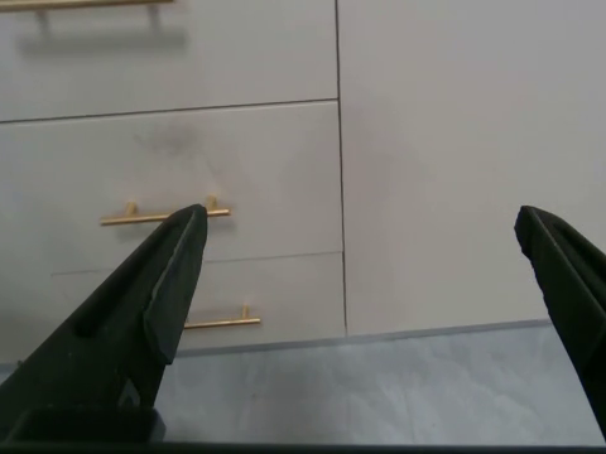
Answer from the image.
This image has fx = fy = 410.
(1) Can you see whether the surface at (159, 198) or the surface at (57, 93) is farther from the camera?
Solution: The surface at (159, 198)
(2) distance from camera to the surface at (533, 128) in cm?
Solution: 40.8 cm
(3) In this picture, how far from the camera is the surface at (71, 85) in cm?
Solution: 37.2 cm
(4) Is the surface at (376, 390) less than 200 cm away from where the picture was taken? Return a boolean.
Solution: True
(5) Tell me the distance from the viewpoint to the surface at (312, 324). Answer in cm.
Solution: 66.8 cm
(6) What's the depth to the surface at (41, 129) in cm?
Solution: 40.2 cm
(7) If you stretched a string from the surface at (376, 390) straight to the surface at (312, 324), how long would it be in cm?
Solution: 17.7 cm
